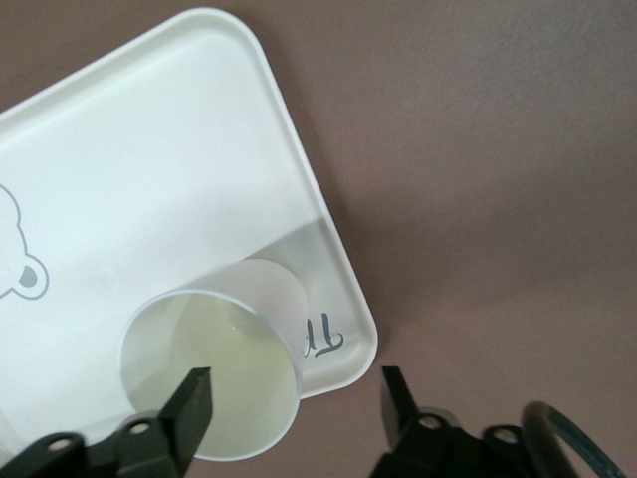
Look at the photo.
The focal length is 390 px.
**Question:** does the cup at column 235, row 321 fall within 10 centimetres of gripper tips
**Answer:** Yes

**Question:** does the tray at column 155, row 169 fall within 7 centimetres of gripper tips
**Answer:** No

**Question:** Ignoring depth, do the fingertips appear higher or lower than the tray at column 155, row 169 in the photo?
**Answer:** Lower

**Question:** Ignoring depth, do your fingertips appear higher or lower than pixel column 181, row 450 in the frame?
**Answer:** Higher

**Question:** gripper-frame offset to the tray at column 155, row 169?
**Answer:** Left 8.3 centimetres; up 9.3 centimetres; forward 6.8 centimetres

